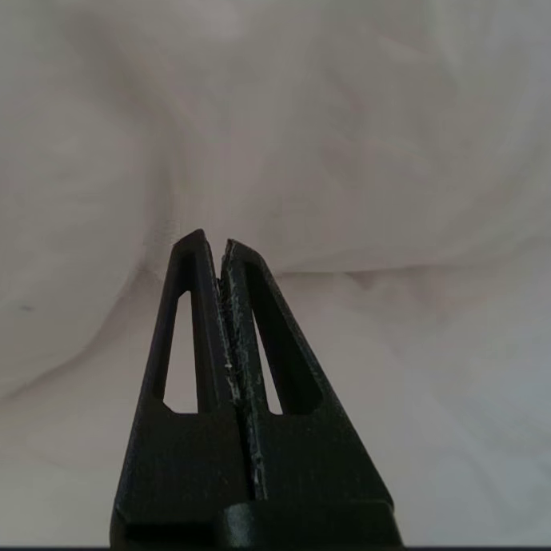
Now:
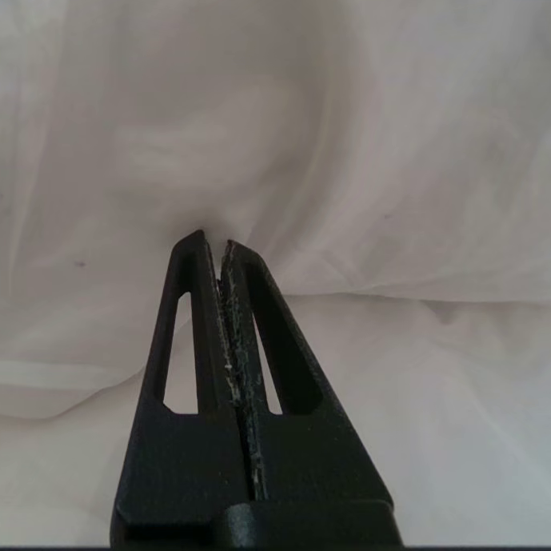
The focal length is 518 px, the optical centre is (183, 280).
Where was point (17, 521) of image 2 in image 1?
[4, 482]
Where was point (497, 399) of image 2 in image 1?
[412, 353]
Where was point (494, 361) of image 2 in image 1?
[411, 320]
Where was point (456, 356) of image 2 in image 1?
[376, 319]
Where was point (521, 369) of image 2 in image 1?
[435, 325]
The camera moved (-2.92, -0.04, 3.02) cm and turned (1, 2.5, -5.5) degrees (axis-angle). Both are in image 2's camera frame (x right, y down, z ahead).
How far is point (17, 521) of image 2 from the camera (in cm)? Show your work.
In image 1: (4, 482)
Lens distortion: small
Corrected for the turn = (4, 482) rotated by (-1, -2.5, 5.5) degrees = (-43, 476)
Disparity in x = -43 - 17 = -60 px
Pixels from centre = -43 - 183 = -226 px
Depth = (focal length · move right - pixels from centre · move ahead) / disparity = (518 · (-2.92) - (-226) · 3.02) / (-60) = (-1512.56 - (-682.52)) / (-60) = -830.04 / (-60) = 13.8 cm
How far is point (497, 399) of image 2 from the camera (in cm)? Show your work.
In image 1: (412, 353)
Lens distortion: small
Corrected for the turn = (412, 353) rotated by (-1, -2.5, 5.5) degrees = (378, 381)
Disparity in x = 378 - 497 = -119 px
Pixels from centre = 378 - 183 = 195 px
Depth = (focal length · move right - pixels from centre · move ahead) / disparity = (518 · (-2.92) - 195 · 3.02) / (-119) = (-1512.56 - 588.9) / (-119) = -2101.46 / (-119) = 17.7 cm
